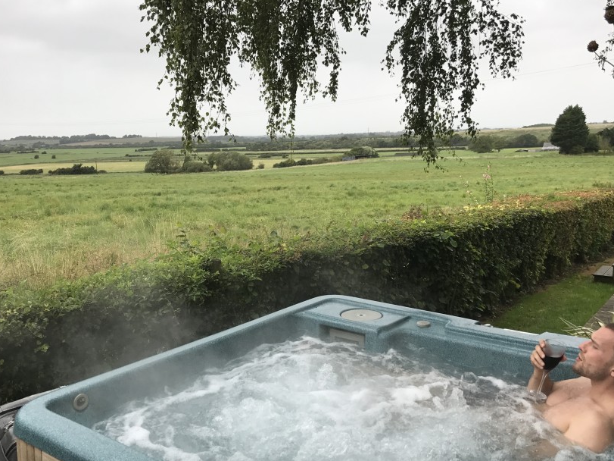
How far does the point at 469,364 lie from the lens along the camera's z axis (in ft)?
9.69

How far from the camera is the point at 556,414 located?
241cm

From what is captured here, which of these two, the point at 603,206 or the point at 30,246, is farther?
the point at 603,206

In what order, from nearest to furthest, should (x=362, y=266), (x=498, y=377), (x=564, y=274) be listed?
(x=498, y=377) → (x=362, y=266) → (x=564, y=274)

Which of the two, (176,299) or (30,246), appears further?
(30,246)

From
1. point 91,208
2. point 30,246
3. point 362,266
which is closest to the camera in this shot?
point 362,266

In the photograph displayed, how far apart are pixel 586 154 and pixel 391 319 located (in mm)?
20699

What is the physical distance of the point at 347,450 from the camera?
7.50 feet

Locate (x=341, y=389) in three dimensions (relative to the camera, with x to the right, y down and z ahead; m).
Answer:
(0.18, 0.84, 2.84)

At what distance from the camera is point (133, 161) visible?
998 inches

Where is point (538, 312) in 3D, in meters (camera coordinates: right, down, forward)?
(2.44, 0.86, 5.67)

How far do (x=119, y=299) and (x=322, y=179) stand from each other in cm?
2112

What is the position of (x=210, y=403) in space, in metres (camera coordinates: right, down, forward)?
(-0.47, 0.84, 2.61)

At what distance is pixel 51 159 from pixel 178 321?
919 inches

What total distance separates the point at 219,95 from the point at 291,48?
0.72 metres

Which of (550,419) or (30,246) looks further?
(30,246)

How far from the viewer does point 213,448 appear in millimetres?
2280

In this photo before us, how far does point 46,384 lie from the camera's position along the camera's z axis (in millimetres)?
2582

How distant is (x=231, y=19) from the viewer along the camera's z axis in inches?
161

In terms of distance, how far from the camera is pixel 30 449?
191cm

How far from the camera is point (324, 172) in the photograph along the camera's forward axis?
26440mm

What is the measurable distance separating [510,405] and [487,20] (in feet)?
11.9

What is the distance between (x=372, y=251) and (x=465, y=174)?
22.1 meters
